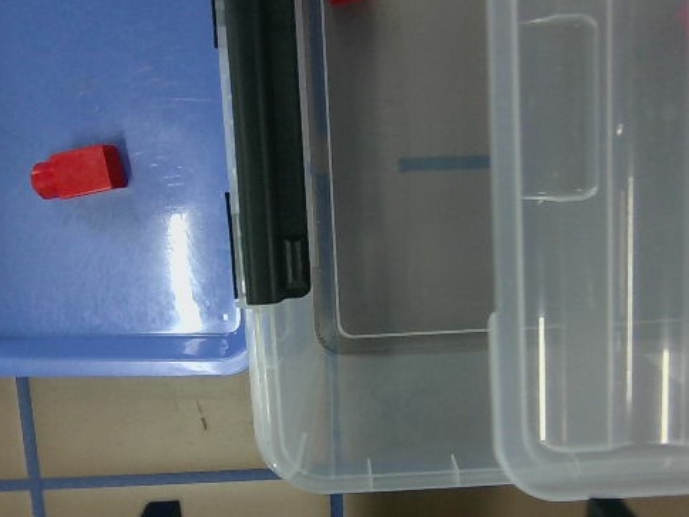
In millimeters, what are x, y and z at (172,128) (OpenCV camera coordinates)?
(-125, -94, 478)

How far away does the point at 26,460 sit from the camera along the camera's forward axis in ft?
1.697

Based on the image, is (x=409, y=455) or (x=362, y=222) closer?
(x=409, y=455)

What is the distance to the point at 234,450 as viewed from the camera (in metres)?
0.519

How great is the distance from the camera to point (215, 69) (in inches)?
18.54

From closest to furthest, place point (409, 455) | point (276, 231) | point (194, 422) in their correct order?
point (276, 231), point (409, 455), point (194, 422)

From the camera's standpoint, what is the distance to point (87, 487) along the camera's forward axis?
52.1cm

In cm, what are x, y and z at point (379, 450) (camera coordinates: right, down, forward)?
(1.9, 10.7, 36.4)

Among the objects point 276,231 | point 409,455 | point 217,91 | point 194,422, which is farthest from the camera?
point 194,422

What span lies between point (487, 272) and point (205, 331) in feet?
0.716

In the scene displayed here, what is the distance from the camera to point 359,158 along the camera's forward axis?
0.481 metres

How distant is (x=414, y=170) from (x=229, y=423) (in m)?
0.242

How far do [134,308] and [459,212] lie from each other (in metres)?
0.254

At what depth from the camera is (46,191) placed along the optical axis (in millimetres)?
459

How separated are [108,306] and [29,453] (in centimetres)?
13.8

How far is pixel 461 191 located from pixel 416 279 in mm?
73

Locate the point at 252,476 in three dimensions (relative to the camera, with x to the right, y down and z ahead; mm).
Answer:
(-73, 173, 521)

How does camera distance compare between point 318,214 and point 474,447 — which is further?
point 318,214

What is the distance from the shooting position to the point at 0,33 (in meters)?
0.466

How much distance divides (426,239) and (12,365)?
0.319 metres

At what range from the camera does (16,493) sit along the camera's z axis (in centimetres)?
52.2

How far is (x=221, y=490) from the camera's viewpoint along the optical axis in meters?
0.524

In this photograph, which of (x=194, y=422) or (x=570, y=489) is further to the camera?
(x=194, y=422)
